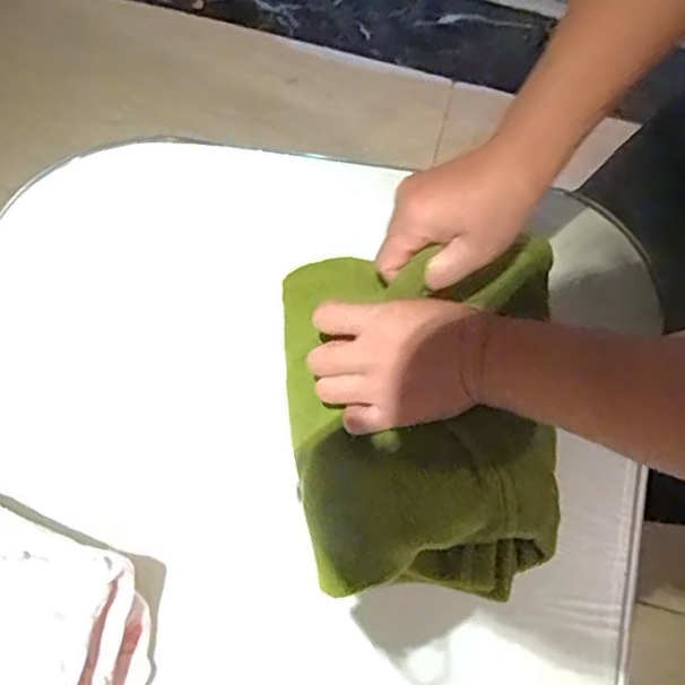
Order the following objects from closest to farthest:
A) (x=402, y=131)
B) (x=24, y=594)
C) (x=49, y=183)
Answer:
(x=24, y=594), (x=49, y=183), (x=402, y=131)

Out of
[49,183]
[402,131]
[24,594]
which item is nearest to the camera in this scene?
[24,594]

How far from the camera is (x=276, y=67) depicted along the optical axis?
1.261 m

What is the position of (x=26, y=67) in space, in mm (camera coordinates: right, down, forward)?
(-571, -497, 1268)

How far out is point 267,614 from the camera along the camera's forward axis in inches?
23.03

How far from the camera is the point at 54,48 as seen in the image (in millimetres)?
1276

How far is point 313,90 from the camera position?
4.090 feet

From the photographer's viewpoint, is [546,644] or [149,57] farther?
[149,57]

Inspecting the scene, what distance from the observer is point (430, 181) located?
40.7cm

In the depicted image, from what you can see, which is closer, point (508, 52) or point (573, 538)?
point (573, 538)

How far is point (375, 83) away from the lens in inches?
49.29

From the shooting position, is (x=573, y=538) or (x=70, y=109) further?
(x=70, y=109)

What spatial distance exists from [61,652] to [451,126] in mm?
1043

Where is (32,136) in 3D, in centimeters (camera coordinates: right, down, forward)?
(-56.0, -37.3, 126.7)

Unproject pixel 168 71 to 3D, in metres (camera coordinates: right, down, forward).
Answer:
(-0.312, -0.487, 1.261)

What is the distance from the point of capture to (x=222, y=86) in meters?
1.252

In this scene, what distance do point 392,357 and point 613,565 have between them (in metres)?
0.251

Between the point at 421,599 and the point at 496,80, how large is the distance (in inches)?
39.97

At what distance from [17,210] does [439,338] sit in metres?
0.379

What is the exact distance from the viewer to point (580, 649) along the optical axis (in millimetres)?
503

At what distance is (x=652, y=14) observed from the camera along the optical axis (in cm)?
34.5

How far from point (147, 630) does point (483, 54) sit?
1131 mm

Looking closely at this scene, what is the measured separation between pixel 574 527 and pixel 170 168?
441 millimetres
